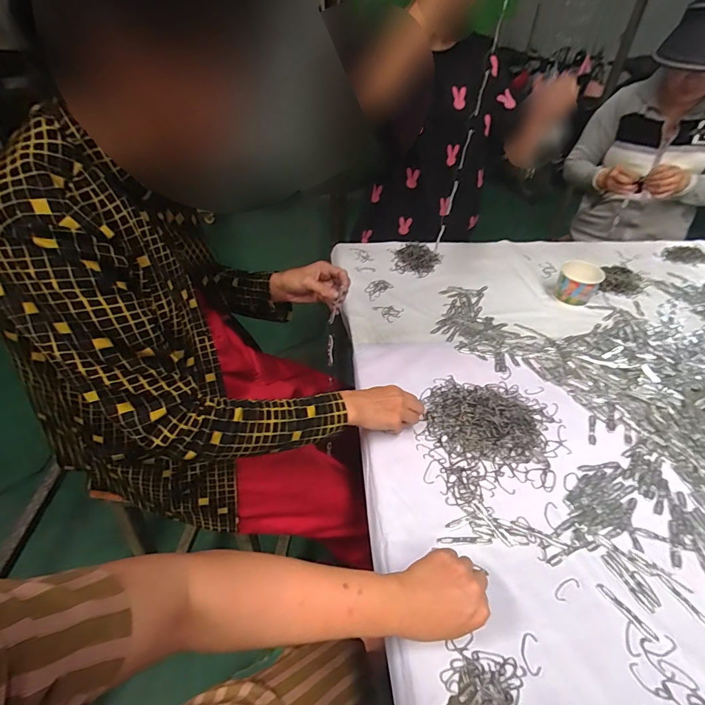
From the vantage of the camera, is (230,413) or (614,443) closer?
(230,413)

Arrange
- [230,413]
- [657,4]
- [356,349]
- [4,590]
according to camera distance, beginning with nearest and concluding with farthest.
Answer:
[4,590] < [230,413] < [356,349] < [657,4]

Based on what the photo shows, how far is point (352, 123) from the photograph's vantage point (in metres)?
1.04

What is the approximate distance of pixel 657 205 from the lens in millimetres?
1263

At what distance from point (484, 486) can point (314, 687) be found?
1.118ft

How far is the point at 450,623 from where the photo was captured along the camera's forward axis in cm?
37.9

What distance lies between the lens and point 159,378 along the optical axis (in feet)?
1.49

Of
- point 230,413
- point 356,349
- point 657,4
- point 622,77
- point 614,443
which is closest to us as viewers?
point 230,413

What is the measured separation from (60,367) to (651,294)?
119.9 centimetres

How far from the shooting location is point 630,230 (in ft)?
4.35

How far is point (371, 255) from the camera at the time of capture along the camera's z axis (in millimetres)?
1112

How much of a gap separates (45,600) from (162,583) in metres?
0.08

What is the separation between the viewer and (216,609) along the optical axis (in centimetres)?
32.9

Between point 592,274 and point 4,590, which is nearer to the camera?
point 4,590

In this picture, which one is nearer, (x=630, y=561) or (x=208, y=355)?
(x=630, y=561)

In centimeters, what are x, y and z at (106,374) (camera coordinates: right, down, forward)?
(-26.1, 2.3, 43.3)

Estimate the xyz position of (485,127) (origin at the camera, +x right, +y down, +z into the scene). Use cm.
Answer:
(33.1, -55.9, 102.3)

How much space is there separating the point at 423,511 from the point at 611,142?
139.4 centimetres

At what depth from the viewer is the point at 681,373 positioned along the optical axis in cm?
73.0

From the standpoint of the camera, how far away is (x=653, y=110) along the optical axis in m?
1.23

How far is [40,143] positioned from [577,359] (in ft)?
2.84

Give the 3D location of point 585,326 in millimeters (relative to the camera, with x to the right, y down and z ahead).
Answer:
(506, -56, 887)

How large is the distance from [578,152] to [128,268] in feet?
4.96
